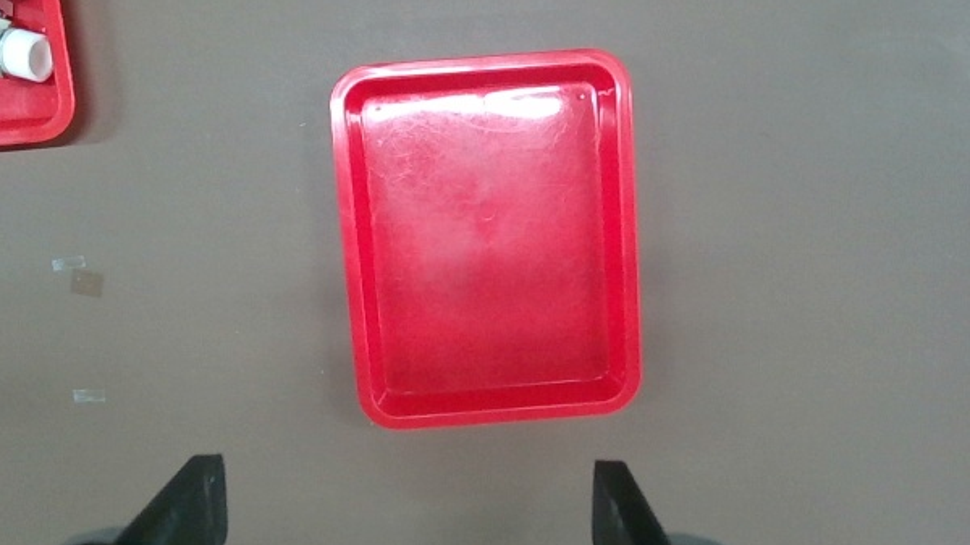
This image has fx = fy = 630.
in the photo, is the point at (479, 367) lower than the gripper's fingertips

no

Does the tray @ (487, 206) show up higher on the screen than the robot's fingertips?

yes

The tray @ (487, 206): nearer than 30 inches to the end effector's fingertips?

yes

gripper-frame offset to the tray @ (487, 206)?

1.7 inches to the right, 1.8 inches up, 16.9 inches forward

